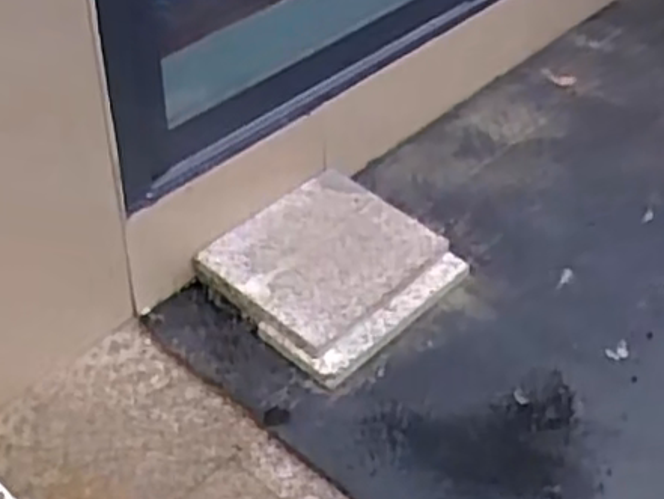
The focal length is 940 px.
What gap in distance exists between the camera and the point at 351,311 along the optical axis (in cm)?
136.5

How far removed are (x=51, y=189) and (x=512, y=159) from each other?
2.949 feet

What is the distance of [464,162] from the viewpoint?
68.41 inches

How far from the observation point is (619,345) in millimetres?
1397

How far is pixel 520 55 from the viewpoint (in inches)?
77.01

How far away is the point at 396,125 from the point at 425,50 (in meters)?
0.145

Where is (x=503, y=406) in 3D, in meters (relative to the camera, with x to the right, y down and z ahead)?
(0.235, 0.215, 1.290)

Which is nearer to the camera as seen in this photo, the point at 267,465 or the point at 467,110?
the point at 267,465

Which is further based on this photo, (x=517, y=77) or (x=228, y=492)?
(x=517, y=77)

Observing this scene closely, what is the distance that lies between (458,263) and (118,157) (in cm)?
57.8

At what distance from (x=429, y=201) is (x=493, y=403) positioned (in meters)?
0.450

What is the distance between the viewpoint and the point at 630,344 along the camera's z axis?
1.404 metres

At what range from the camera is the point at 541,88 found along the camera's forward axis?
76.36 inches

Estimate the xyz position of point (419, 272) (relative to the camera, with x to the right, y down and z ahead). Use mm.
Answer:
(133, 35, 1440)

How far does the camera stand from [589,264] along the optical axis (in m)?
1.541

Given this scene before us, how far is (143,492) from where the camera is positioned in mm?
1190

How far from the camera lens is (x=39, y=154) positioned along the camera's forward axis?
1.150m

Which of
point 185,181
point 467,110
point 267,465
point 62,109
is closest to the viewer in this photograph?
point 62,109

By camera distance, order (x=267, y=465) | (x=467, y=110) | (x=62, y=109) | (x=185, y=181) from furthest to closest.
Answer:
(x=467, y=110), (x=185, y=181), (x=267, y=465), (x=62, y=109)

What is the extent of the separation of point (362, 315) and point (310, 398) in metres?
0.150

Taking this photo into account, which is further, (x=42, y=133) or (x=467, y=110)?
(x=467, y=110)

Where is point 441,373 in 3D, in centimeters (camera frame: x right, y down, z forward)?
(15.7, 17.8, 135.0)

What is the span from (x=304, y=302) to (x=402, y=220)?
246 millimetres
